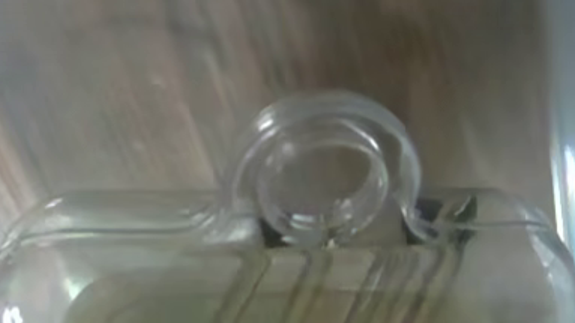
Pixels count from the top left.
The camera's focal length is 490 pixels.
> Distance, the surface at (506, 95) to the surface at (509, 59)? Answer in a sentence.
They're about 0.010 meters apart.
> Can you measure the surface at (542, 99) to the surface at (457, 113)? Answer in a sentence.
I'd say 0.024 meters.
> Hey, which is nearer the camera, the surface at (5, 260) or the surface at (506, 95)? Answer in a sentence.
The surface at (506, 95) is closer.
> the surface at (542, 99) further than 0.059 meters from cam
yes
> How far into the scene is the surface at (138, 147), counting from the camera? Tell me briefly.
0.151 meters or so.
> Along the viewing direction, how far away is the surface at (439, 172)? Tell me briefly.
Approximately 0.147 meters.
